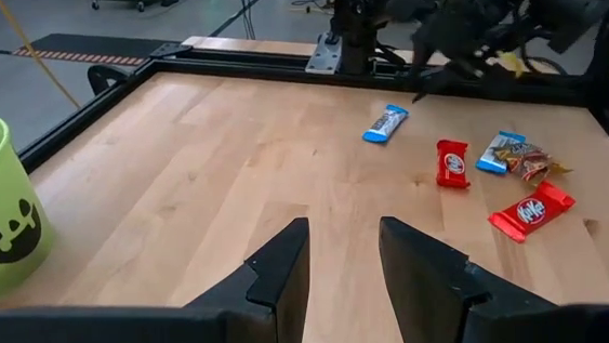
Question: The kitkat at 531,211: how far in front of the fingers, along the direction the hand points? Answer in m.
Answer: 0.227 m

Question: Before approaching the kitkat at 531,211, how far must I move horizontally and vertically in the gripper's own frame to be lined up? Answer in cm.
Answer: 21.5 cm right / 9.9 cm down

